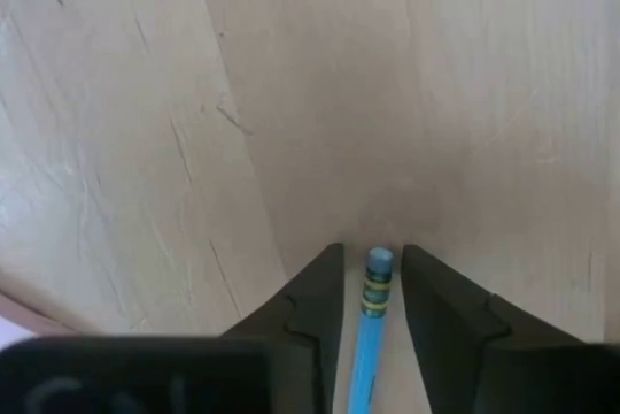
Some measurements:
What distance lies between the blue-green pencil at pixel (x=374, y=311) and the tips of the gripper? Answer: 12 mm
